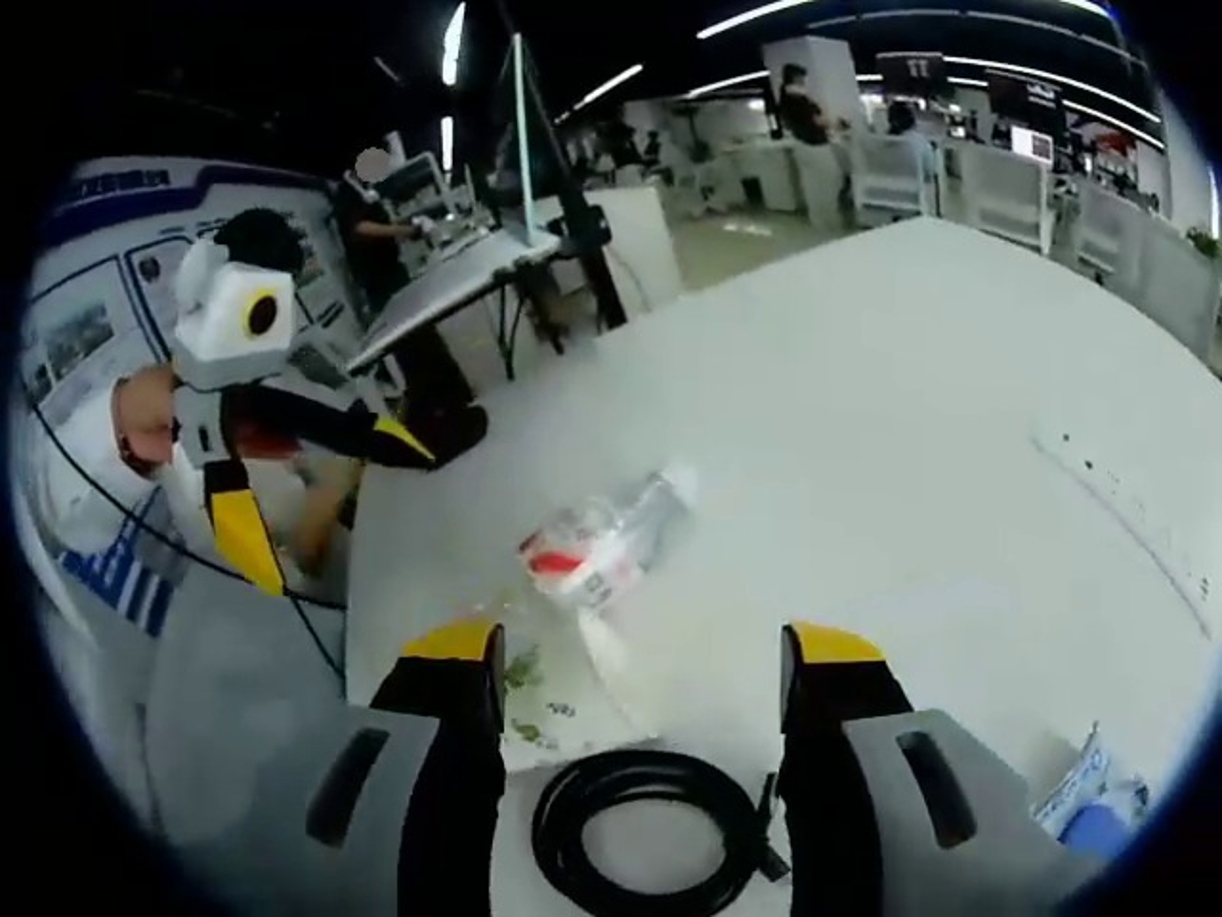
Across, is the bottle bigger than 2.5 centimeters? Answer yes or no.
Answer: Yes
